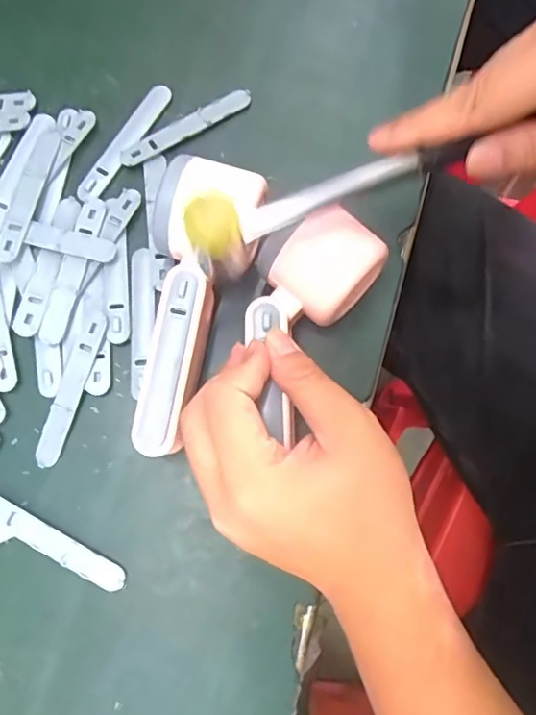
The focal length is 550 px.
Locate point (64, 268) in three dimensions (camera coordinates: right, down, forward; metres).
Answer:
(-0.124, -0.054, 0.334)

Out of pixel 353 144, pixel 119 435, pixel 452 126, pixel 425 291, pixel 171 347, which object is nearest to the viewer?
pixel 452 126

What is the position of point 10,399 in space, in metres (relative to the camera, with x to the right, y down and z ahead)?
(-0.155, 0.025, 0.329)

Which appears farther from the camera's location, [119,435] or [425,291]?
[425,291]

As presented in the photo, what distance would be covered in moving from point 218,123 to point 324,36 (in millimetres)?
102

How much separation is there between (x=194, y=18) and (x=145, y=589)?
1.216 ft

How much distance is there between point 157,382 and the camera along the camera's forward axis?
0.296 meters

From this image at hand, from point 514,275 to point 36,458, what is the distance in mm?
370

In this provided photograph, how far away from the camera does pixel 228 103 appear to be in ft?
1.187

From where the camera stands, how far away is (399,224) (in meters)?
0.346

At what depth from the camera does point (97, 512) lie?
31.8cm

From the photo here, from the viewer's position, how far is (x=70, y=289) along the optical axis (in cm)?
33.2

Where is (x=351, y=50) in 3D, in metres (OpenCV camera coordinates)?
(0.057, -0.212, 0.379)

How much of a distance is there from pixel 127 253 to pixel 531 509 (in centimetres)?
33.9

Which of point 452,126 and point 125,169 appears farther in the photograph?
point 125,169

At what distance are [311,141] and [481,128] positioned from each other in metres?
0.155

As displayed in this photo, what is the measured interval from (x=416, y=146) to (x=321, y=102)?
146 millimetres

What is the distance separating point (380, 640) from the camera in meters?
0.242

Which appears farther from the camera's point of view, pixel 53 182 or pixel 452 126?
pixel 53 182

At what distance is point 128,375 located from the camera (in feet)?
1.096

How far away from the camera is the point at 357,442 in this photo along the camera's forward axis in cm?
25.0

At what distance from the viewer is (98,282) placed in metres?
0.337

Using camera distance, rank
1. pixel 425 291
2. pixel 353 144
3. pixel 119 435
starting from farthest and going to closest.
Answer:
pixel 425 291 > pixel 353 144 > pixel 119 435
